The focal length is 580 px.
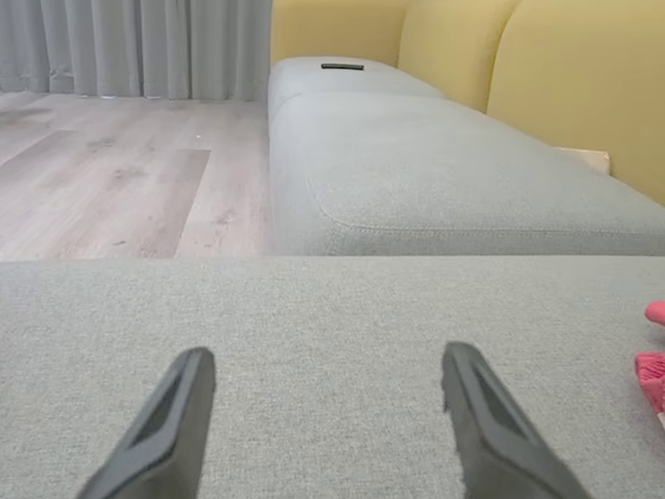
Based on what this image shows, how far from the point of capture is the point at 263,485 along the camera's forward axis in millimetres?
256

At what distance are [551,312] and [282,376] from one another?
0.213 m

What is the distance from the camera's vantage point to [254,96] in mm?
3885

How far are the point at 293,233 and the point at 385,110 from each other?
559 mm

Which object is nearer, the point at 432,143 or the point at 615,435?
the point at 615,435

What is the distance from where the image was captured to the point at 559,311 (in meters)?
0.424

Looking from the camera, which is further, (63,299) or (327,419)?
(63,299)

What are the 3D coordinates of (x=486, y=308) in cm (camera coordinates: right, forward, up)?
(11.4, 42.8, -4.4)

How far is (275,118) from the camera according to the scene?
171.3 centimetres

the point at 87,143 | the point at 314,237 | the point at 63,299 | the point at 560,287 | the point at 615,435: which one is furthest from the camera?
the point at 87,143

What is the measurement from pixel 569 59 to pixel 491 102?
436mm

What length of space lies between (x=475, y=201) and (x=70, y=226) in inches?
48.14

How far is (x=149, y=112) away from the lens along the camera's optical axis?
10.700 ft

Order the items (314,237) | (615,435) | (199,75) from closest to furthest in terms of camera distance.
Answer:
(615,435) → (314,237) → (199,75)

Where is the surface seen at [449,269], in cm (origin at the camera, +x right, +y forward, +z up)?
(10.2, 50.5, -1.8)

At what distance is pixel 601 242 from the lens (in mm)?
777

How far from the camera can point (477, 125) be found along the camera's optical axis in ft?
4.203

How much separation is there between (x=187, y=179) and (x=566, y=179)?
1.491 meters

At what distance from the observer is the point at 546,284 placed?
476 millimetres

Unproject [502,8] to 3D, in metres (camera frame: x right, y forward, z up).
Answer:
(0.498, 1.767, 0.701)

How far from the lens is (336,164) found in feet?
3.081

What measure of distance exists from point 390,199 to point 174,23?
332.8 cm

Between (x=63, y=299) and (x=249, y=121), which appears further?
(x=249, y=121)
